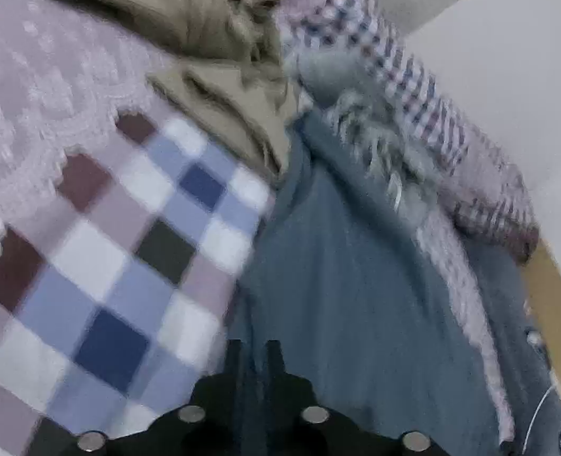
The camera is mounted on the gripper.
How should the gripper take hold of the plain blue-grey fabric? Pinch a raised fold gently.
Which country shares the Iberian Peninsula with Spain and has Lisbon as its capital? The country is Portugal.
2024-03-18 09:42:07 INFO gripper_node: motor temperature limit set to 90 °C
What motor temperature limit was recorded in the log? 90 °C
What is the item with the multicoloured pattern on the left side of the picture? A checked piece of fabric.
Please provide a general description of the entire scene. The photo shows a collection of rumpled fabrics lying close together, including plain and checked pieces. Dark parts of what appears to be a gripper, with round metallic details, are visible along the bottom edge. A pale, plain surface can be seen in the upper right corner.
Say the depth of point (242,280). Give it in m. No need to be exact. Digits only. 0.15
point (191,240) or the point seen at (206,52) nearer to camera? point (191,240)
